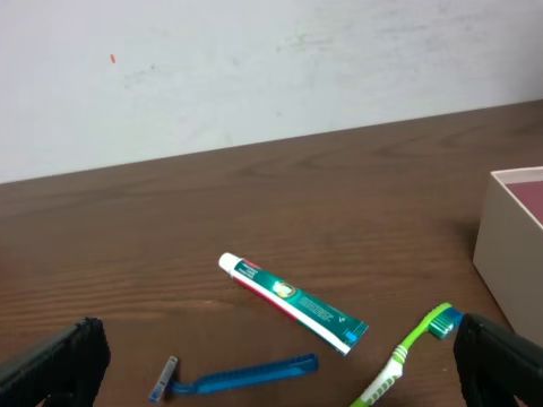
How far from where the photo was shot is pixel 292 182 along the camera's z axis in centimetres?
49.0

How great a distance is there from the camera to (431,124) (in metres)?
0.578

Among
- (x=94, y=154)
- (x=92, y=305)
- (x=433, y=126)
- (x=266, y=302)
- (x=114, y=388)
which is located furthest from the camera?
(x=94, y=154)

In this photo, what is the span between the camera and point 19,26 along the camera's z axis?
0.508 m

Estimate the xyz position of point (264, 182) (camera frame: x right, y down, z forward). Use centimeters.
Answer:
(-1.0, -2.8, 50.1)

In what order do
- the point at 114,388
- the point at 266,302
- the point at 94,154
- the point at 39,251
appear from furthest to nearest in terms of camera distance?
1. the point at 94,154
2. the point at 39,251
3. the point at 266,302
4. the point at 114,388

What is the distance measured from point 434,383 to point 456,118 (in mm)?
469

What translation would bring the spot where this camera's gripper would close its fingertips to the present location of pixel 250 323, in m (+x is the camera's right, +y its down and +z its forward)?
(-0.017, 0.066, 0.210)

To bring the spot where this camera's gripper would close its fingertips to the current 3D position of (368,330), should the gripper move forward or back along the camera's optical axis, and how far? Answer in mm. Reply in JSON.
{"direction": "forward", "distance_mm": 186}

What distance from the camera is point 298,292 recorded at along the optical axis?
304 mm

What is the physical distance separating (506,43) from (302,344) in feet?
1.802

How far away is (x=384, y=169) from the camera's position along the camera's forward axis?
1.592 feet

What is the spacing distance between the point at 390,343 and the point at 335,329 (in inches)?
1.63

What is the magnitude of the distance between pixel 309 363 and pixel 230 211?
23.3 cm

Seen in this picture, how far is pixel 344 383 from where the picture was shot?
0.816ft

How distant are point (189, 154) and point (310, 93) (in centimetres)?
22.3

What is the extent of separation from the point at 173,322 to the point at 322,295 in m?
0.132

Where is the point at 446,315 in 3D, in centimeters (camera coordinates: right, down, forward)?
(13.0, 8.4, 27.1)

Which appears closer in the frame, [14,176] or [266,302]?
[266,302]

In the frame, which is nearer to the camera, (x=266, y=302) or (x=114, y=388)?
(x=114, y=388)

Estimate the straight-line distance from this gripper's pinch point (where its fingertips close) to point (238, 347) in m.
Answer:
0.208

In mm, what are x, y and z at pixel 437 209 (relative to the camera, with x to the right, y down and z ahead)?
(179, 7, 396)

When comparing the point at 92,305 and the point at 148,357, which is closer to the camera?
the point at 148,357

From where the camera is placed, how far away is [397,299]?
30.2 centimetres

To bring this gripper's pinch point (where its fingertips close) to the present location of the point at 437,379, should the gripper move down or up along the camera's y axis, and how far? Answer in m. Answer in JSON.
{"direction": "down", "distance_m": 0.083}

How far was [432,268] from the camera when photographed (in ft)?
1.068

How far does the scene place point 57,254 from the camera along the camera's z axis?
43.2 cm
